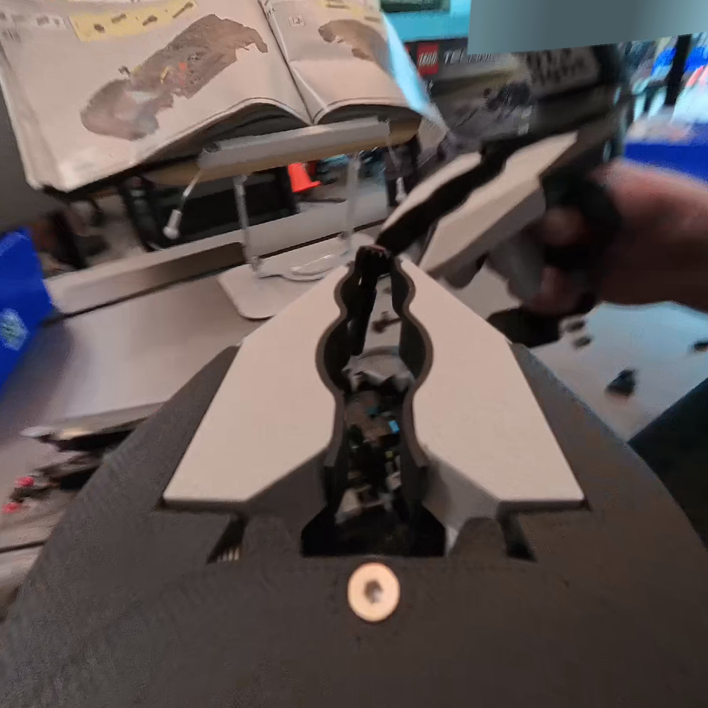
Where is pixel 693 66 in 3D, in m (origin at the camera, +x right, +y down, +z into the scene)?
(3.163, -2.677, 3.339)

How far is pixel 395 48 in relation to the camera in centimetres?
48.5

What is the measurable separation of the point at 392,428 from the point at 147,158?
31.4 cm

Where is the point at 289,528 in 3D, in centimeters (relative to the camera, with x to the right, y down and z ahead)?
(-1.1, 2.9, 7.6)

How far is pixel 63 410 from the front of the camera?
1.243ft

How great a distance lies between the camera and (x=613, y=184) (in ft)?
0.618

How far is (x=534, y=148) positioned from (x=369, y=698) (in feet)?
0.668

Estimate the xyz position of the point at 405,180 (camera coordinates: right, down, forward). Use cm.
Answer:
(9.3, -30.7, 68.1)

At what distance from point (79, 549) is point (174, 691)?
2.6 cm

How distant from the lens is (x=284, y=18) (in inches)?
16.60

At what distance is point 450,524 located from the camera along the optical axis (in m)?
0.076

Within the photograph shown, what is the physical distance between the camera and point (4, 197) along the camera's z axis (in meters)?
0.359

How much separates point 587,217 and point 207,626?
0.196 metres

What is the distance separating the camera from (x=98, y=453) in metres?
0.226

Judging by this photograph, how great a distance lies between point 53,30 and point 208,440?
50.7cm

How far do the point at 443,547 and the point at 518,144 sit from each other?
0.707 ft

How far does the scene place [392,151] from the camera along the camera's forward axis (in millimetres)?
666

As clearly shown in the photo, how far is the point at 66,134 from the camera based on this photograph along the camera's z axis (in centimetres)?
35.7
